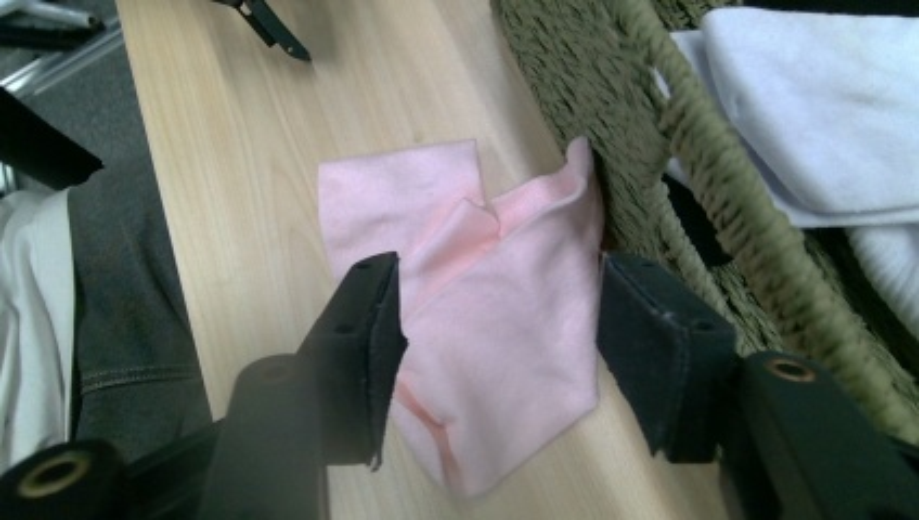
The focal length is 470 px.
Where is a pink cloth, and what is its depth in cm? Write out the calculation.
Pixel: (499, 267)
Endpoints: (449, 143), (502, 477)
Span in the image = sqrt((502 - 449)**2 + (477 - 143)**2) = 338 px
True span ~ 15.3 cm
Depth = focal length * true span / span in the image = 470 * 15.3 / 338 = 21.3 cm
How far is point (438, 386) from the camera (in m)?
0.217
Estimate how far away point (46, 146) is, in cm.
47.0
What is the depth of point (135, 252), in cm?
34.5
